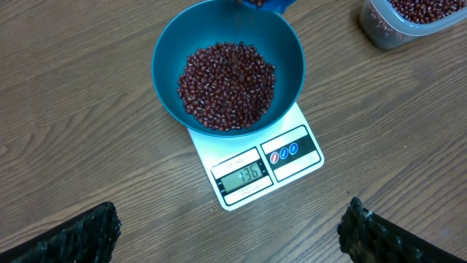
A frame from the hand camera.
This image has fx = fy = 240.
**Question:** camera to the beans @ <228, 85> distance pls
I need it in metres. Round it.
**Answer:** around 0.30 m

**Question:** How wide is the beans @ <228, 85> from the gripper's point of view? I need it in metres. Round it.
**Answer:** around 0.12 m

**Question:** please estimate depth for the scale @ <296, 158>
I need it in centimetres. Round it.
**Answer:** around 32 cm

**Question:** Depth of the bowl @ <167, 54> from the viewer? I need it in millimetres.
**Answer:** around 284 mm

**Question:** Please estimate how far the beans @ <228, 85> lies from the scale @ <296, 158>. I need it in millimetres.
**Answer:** around 134 mm

